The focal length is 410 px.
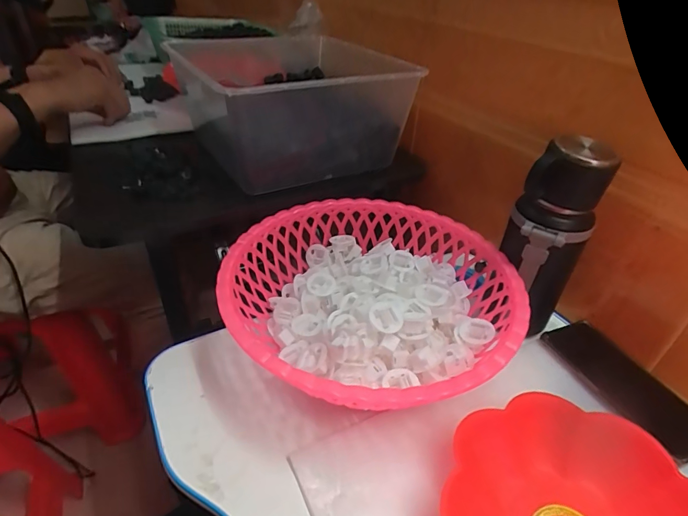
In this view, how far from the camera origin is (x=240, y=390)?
1.394 ft

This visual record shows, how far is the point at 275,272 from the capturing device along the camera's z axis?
50.5cm

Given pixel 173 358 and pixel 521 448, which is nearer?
pixel 521 448

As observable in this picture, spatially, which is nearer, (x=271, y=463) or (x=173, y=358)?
(x=271, y=463)

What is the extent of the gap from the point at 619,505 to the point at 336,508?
9.06 inches

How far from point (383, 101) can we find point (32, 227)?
2.112ft

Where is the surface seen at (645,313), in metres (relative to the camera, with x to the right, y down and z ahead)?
(0.330, 0.060, 0.449)

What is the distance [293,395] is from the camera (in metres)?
0.418

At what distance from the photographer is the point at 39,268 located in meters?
0.686

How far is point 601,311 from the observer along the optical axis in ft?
1.632

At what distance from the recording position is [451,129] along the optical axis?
0.673 m

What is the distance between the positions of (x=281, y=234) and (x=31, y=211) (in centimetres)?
55.4

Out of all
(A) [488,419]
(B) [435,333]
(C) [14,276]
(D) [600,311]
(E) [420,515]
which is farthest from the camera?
(C) [14,276]

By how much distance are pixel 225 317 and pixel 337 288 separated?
14.4 cm

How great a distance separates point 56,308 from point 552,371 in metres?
0.804

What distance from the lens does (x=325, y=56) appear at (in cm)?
79.3

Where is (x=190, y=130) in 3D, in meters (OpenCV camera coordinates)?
(-0.259, -0.215, 0.694)

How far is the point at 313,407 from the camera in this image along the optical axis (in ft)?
1.339

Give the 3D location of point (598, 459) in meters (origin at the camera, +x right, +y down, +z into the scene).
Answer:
(0.218, 0.173, 0.352)

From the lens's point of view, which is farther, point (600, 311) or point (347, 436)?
point (600, 311)

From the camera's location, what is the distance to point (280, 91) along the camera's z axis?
459mm

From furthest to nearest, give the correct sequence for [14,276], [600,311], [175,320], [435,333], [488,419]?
1. [14,276]
2. [175,320]
3. [600,311]
4. [435,333]
5. [488,419]

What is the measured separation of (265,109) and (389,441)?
1.258 feet
